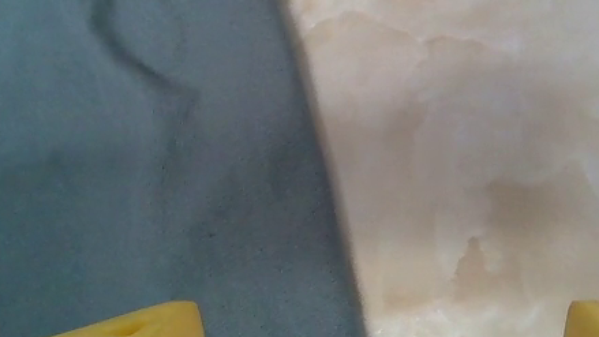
Q: How far do I shift left or right to line up with the blue-grey cloth at pixel (x=133, y=160)?
A: 8.8 centimeters to the right
B: 8.8 centimeters to the left
A: B
Q: How far in the gripper's pointing direction does the blue-grey cloth at pixel (x=133, y=160) lie beyond the fingertips?
A: 21.0 centimeters
B: 9.6 centimeters
C: 45.7 centimeters
D: 99.5 centimeters
A: B
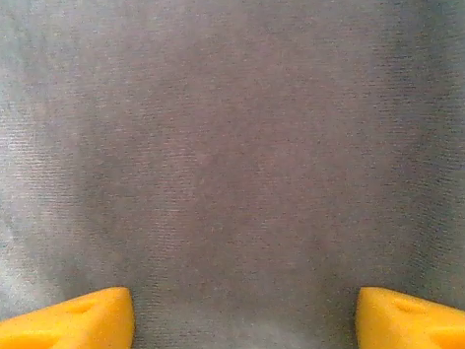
Q: How far in the gripper's pointing direction does the slate blue-grey cloth at pixel (x=247, y=121) lie beyond the fingertips?
A: 2.6 centimeters
B: 1.4 centimeters
A: B
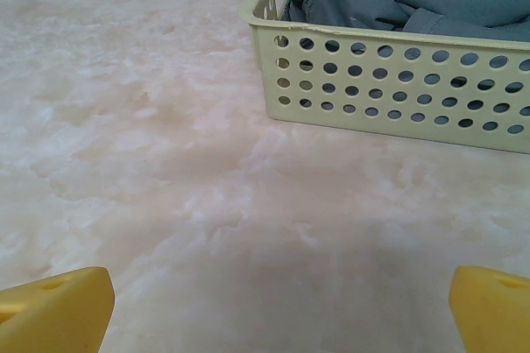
Q: How far in the gripper's pointing direction does the green basket at pixel (x=345, y=78) lie beyond the fingertips?
A: 7.0 centimeters
B: 3.5 centimeters
C: 28.7 centimeters
D: 14.2 centimeters
A: D
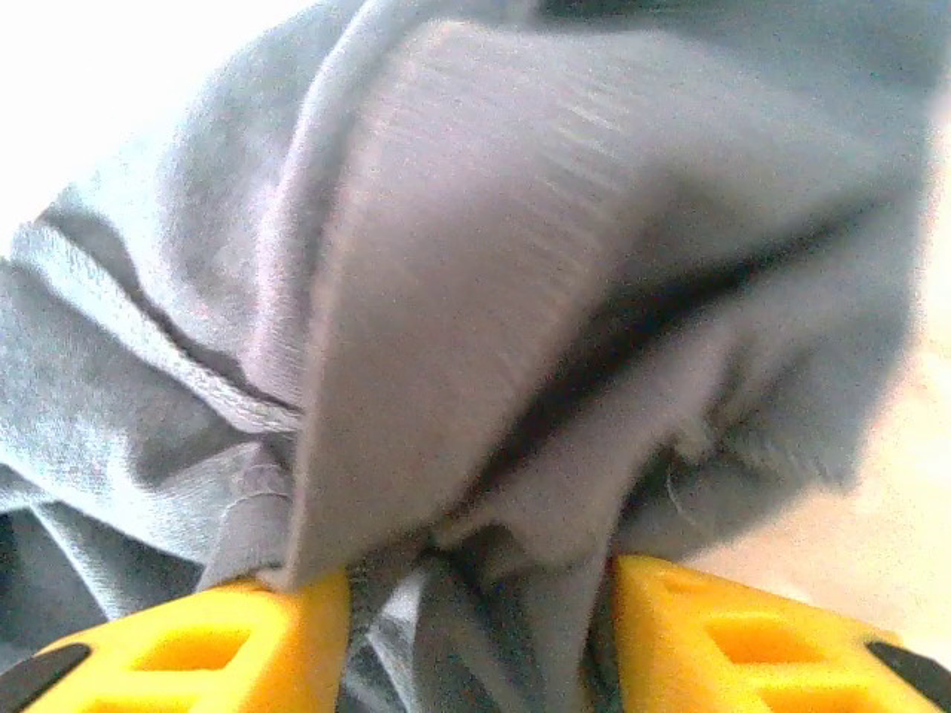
Q: How far in the gripper's pointing direction does the blue-grey cloth at pixel (x=265, y=297) lie beyond the fingertips?
A: 3.0 centimeters
B: 5.2 centimeters
A: A
